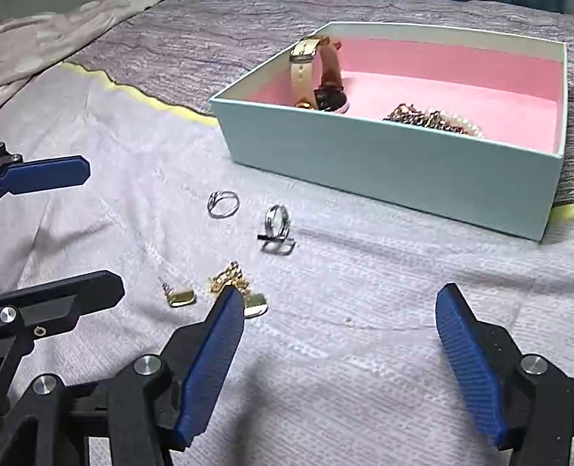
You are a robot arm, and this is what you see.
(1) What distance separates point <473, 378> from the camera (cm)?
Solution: around 8.1 cm
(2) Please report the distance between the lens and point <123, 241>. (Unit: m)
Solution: around 0.220 m
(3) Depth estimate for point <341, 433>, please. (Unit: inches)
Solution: around 4.6 in
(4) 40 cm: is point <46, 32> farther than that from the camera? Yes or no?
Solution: yes
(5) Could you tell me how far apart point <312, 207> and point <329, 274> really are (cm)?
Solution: around 4.8 cm
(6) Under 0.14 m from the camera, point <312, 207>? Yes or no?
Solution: no
